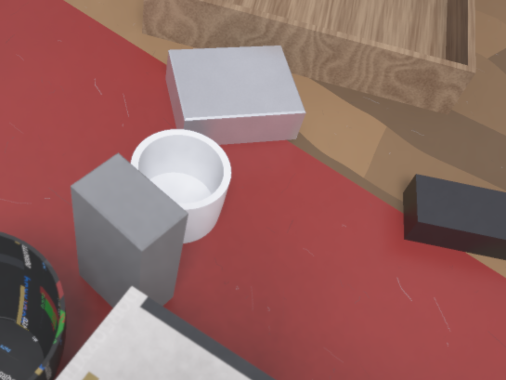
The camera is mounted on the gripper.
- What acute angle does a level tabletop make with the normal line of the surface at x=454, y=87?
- 0 deg
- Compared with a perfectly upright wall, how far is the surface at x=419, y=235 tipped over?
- 0 deg
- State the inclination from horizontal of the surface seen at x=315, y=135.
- 0 deg
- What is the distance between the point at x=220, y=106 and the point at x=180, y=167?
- 0.037 metres
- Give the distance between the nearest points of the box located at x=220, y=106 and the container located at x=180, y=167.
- 0.014 metres
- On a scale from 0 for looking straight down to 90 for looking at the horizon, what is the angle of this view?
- 38 deg
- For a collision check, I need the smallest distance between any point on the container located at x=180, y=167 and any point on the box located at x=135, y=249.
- 0.014 metres
